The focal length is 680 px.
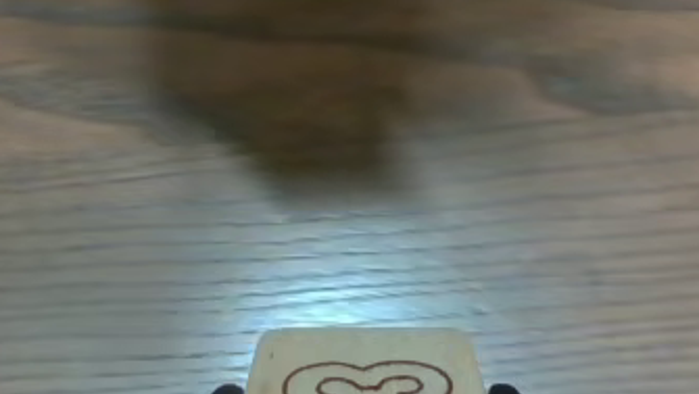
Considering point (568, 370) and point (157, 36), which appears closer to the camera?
point (157, 36)

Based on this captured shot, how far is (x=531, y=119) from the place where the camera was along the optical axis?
0.463 ft

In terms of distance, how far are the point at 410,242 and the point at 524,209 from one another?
0.085 ft

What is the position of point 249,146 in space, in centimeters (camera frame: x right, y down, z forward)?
(-2.0, -1.0, 13.8)

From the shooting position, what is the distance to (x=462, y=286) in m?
0.150

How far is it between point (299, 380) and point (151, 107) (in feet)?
0.239

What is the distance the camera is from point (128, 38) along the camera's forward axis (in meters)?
0.131

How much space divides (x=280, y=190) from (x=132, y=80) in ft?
0.120

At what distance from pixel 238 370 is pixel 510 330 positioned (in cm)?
6.1

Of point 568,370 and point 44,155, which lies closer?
point 44,155

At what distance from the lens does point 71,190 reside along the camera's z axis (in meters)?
0.138

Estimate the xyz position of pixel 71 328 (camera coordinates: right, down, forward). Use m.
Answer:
(-0.059, 0.028, 0.145)

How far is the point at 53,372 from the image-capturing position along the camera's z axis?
0.484ft

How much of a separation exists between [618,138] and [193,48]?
0.090m

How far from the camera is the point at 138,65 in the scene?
5.23 inches

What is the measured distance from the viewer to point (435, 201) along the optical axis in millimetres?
144

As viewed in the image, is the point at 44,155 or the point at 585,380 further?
the point at 585,380

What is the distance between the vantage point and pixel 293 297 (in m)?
0.147

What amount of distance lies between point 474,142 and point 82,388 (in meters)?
0.100

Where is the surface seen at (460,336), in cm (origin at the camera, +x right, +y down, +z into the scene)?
(1.5, 1.9, 9.3)

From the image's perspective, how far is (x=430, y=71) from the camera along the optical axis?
0.137 meters
